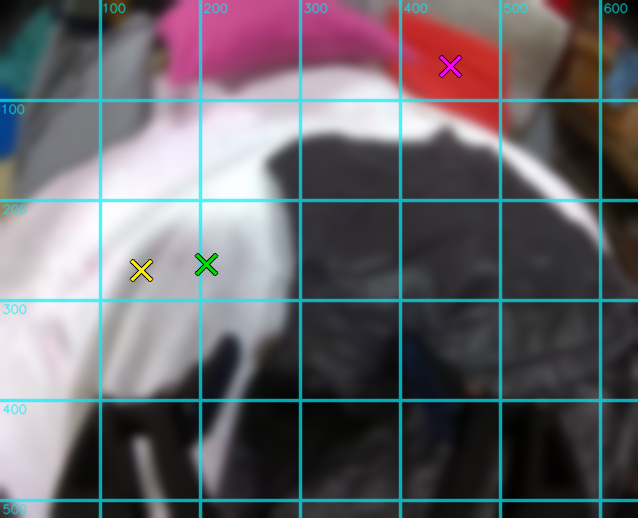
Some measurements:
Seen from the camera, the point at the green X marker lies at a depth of 0.155 m.
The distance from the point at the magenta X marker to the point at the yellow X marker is 0.784 m.
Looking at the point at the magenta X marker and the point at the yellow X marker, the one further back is the point at the magenta X marker.
